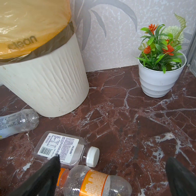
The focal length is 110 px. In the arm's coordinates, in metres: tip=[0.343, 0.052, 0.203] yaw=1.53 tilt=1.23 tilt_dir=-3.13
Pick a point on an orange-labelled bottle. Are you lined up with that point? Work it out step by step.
Orange-labelled bottle: pixel (92, 183)
Where the gripper would land if lowered vertically: (121, 187)
Offset right in the picture ≈ -0.052 m
Offset up in the picture ≈ 0.006 m
Picture right, in the arm's axes = (cos(yaw), sin(yaw)) = (cos(1.53), sin(1.53)) = (0.041, 0.999)
Picture up, in the arm's axes = (-sin(yaw), cos(yaw)) = (-0.999, 0.041)
Move = offset right × picture right + offset up × picture up = -0.052 × (0.041, 0.999) + 0.006 × (-0.999, 0.041) = (-0.008, -0.052) m
Target = tip + move = (0.343, 0.052) + (-0.008, -0.052) = (0.335, 0.000) m
Distance to move = √((-0.008)² + (-0.052)²) = 0.053 m
Lined up (within 0.02 m)? 0.053 ≥ 0.02, so no
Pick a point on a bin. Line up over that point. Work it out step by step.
Bin: pixel (40, 85)
Where the gripper would land if lowered vertically: (121, 187)
Offset right in the picture ≈ -0.185 m
Offset up in the picture ≈ 0.186 m
Picture right, in the arm's axes = (cos(yaw), sin(yaw)) = (cos(1.53), sin(1.53)) = (0.041, 0.999)
Picture up, in the arm's axes = (-sin(yaw), cos(yaw)) = (-0.999, 0.041)
Move = offset right × picture right + offset up × picture up = -0.185 × (0.041, 0.999) + 0.186 × (-0.999, 0.041) = (-0.193, -0.177) m
Target = tip + move = (0.343, 0.052) + (-0.193, -0.177) = (0.150, -0.125) m
Distance to move = √((-0.193)² + (-0.177)²) = 0.262 m
Lined up before the move (within 0.02 m)? 0.262 ≥ 0.02, so no
